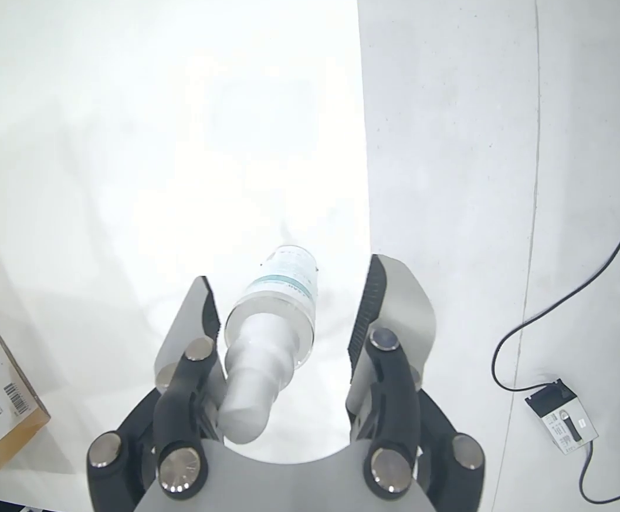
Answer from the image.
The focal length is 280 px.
Between pixel x=513, y=476 and pixel x=1, y=413, the one that lies farther from the camera is pixel x=513, y=476.
Depth-wise, of pixel x=523, y=64 and pixel x=596, y=403, the nearer is pixel x=523, y=64.
Straight-line distance, pixel x=504, y=468 to pixel x=523, y=64: 128.8 cm.
The 3D distance between pixel x=1, y=413 and pixel x=596, y=403 comes to 145.2 cm.
The Euclidean distance from pixel x=356, y=272 to pixel x=513, y=476 measures 134.6 cm.
From the camera's viewpoint, the farther of pixel x=504, y=468 and pixel x=356, y=272 is pixel x=504, y=468.
